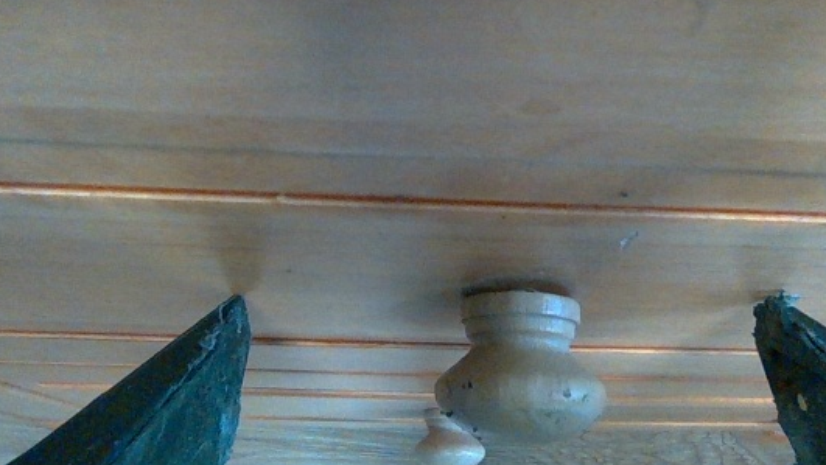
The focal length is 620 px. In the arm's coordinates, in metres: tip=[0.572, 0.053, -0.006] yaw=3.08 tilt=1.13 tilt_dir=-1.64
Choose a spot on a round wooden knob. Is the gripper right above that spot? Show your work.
Round wooden knob: pixel (518, 367)
Where the gripper would land: (489, 310)
Error right in the picture ~ 0.003 m
Error up in the picture ~ -0.012 m
Picture right, in the arm's axes = (cos(yaw), sin(yaw)) = (cos(3.08), sin(3.08)) = (-0.998, 0.062)
Picture up, in the arm's axes = (-sin(yaw), cos(yaw)) = (-0.062, -0.998)
Move = error right * picture right + error up * picture up = 0.003 * (-0.998, 0.062) + (-0.012) * (-0.062, -0.998) = (-0.002, 0.012) m
Target = tip + move = (0.572, 0.053) + (-0.002, 0.012) = (0.570, 0.065) m
Distance to move = sqrt((-0.002)**2 + 0.012**2) = 0.012 m
Lined up (within 0.02 m)? 0.012 < 0.02, so yes
